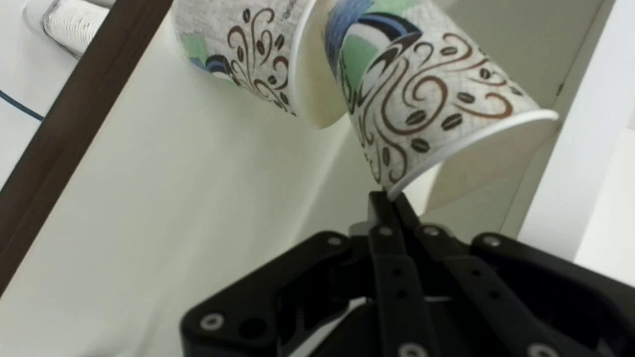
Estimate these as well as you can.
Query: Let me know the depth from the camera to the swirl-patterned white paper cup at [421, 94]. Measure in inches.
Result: I'd estimate 5.6 in.
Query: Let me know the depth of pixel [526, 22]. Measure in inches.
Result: I'd estimate 14.1 in.
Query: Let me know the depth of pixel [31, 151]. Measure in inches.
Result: I'd estimate 9.5 in.
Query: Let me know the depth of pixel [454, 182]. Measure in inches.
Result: I'd estimate 7.5 in.
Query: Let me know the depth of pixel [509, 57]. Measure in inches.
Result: I'd estimate 15.5 in.
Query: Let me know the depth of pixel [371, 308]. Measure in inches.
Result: I'd estimate 3.6 in.
